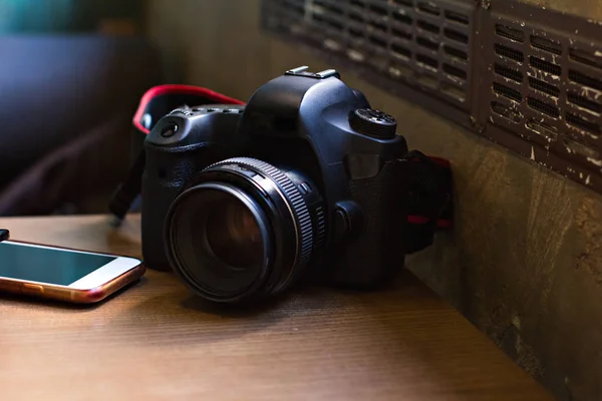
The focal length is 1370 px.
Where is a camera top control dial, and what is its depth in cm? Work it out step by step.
Pixel: (373, 123)
Endpoints: (349, 117), (396, 129)
Size in pixels = √((396 - 349)² + (129 - 117)²) = 49 px
Actual size ≈ 2.6 cm
Depth = focal length × actual size / size in pixels = 1370 × 2.6 / 49 = 72.7 cm
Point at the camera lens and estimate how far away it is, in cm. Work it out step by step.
Pixel: (241, 230)
Endpoints: (167, 254), (319, 208)
Size in pixels = √((319 - 167)² + (254 - 208)²) = 159 px
Actual size ≈ 8.2 cm
Depth = focal length × actual size / size in pixels = 1370 × 8.2 / 159 = 70.7 cm
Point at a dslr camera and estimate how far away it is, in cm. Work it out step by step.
Pixel: (282, 190)
Endpoints: (143, 203), (435, 175)
Size in pixels = √((435 - 143)² + (203 - 175)²) = 293 px
Actual size ≈ 15.6 cm
Depth = focal length × actual size / size in pixels = 1370 × 15.6 / 293 = 72.9 cm
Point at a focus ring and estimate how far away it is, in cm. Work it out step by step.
Pixel: (290, 199)
Endpoints: (249, 157), (312, 247)
Size in pixels = √((312 - 249)² + (247 - 157)²) = 110 px
Actual size ≈ 5.6 cm
Depth = focal length × actual size / size in pixels = 1370 × 5.6 / 110 = 69.7 cm
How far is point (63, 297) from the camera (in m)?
0.712
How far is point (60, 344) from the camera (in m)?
0.672
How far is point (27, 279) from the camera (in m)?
0.724
